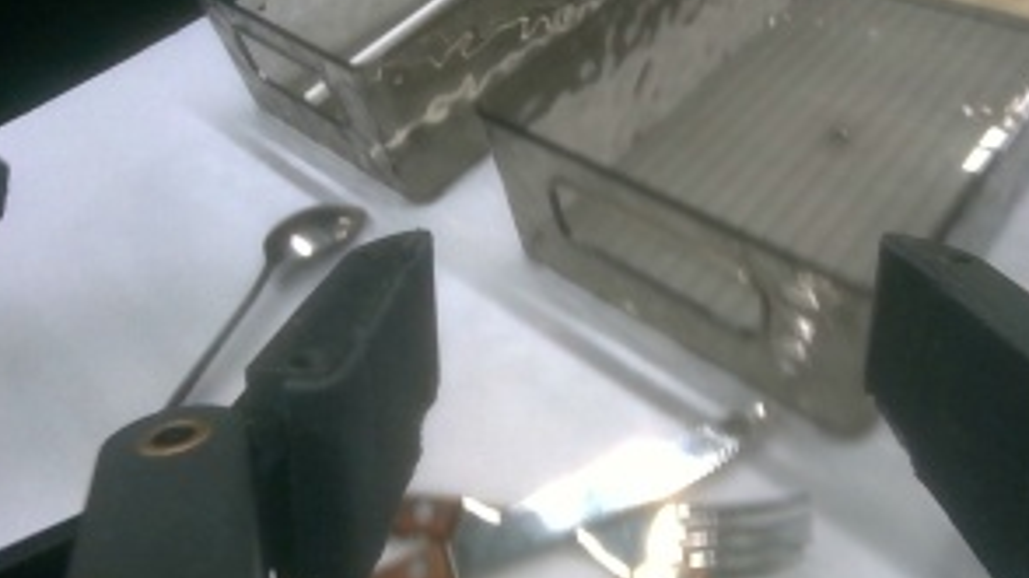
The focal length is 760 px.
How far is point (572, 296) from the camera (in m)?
0.296
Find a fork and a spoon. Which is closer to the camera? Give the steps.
Fork: at (659, 544), depth ≈ 22.5 cm
Spoon: at (320, 229), depth ≈ 33.1 cm
Depths: 22.5 < 33.1
Closer to the camera: fork
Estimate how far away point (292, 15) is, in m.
0.416
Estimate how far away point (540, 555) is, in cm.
22.9
